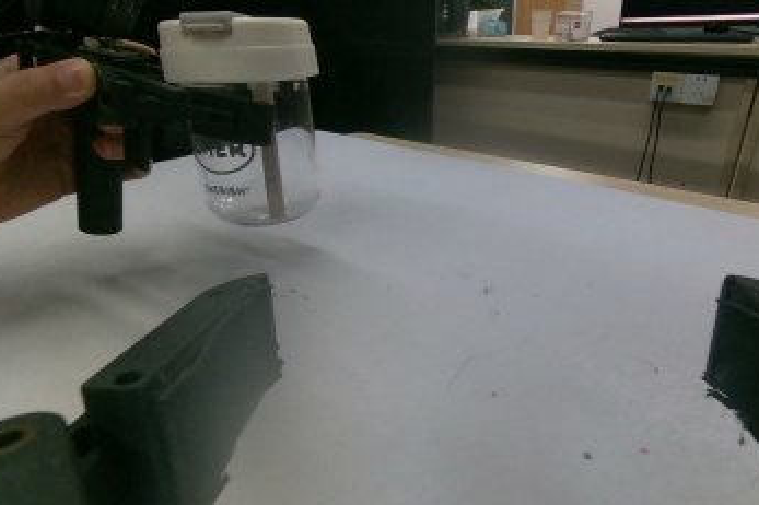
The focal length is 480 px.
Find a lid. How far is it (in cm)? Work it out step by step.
Position in the image: (224, 47)
Edges: (162, 47), (313, 47)
Span in pixels = 313 - 162 = 151 px
Real span: about 7.5 cm
Distance from the camera = focal length * real span / span in pixels = 480 * 7.5 / 151 = 23.8 cm
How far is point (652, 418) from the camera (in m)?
0.194
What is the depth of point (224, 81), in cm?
24.2
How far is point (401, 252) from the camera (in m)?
0.333
